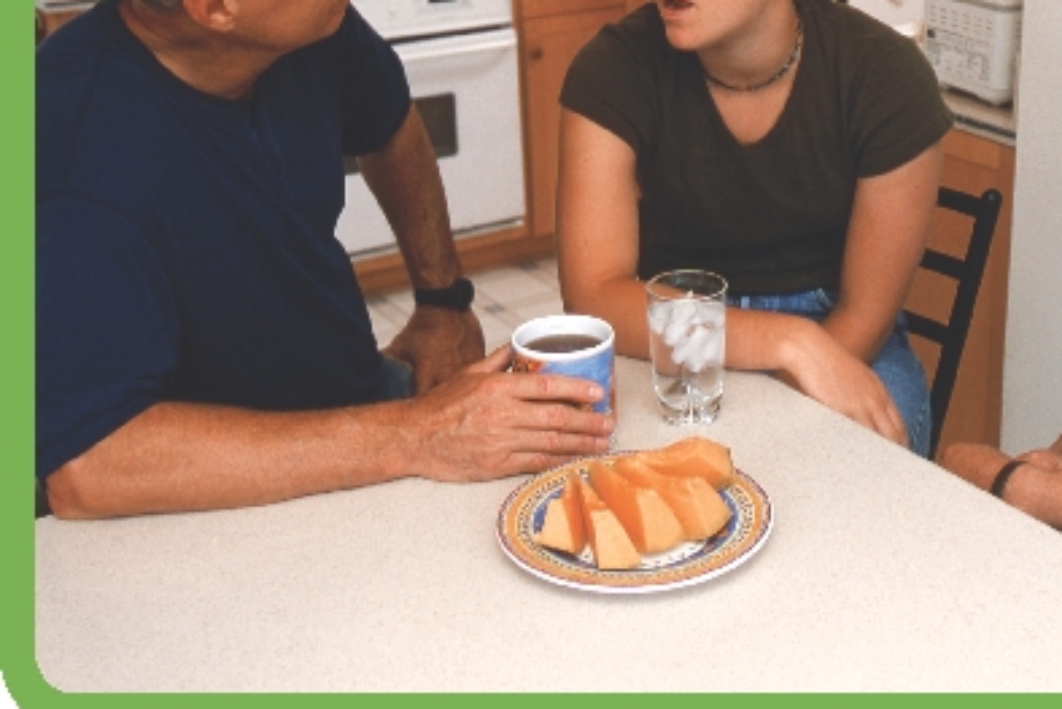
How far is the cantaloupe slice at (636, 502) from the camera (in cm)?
122.6
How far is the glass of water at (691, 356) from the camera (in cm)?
147.8
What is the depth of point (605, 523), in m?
1.20
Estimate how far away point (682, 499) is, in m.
1.25
